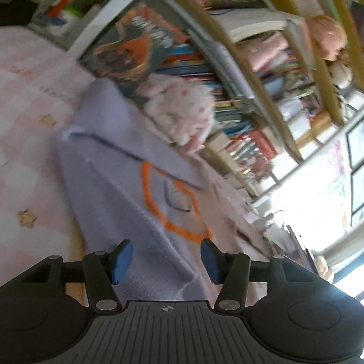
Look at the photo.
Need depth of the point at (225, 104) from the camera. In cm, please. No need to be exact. The depth is 72 cm.
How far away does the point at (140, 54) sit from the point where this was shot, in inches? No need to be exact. That's 18 in.
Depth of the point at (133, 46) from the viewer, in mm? The point at (133, 46) sits about 432 mm away.
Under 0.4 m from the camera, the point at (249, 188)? no
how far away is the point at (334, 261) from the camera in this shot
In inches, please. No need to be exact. Estimated at 104 in.
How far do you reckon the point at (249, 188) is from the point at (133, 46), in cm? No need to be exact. Close to 75 cm.
